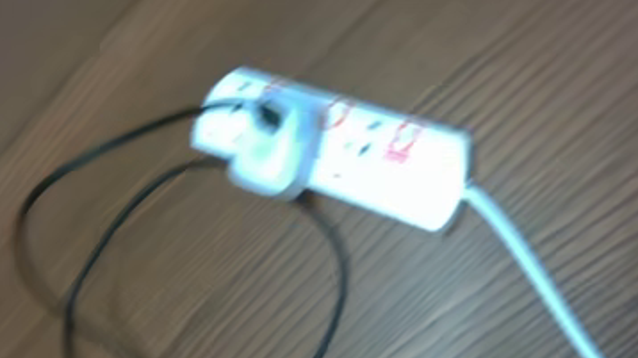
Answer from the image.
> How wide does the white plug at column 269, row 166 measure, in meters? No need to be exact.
0.05 m.
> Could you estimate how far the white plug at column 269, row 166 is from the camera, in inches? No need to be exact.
15 in.
